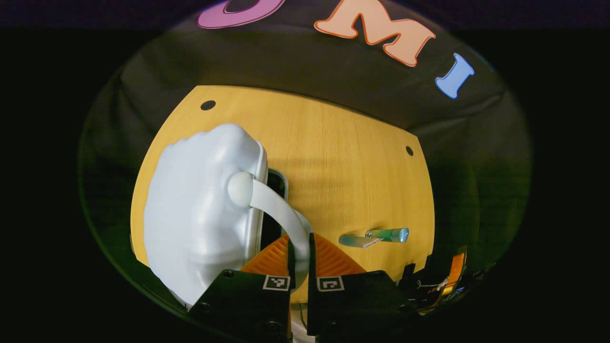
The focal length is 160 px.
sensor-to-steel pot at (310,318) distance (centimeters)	no steel pot in view
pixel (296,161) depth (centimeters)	32.3
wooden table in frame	yes
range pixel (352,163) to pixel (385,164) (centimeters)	12.2
